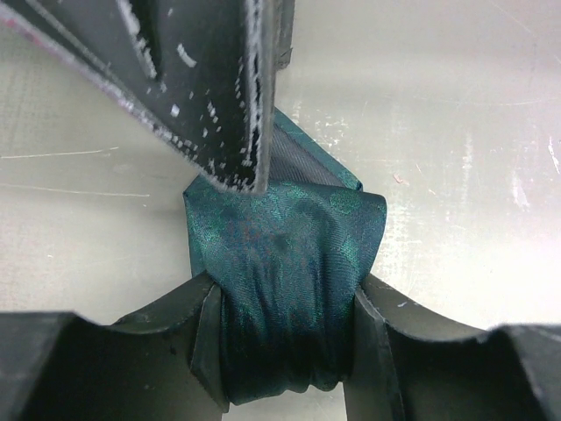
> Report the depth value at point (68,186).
15.9 cm.
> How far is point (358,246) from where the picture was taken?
11.9 cm.
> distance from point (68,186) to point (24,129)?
3.5 cm.
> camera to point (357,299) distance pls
10.6 cm.
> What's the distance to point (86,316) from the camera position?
15.6 cm.
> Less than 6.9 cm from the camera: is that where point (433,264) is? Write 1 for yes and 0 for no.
0
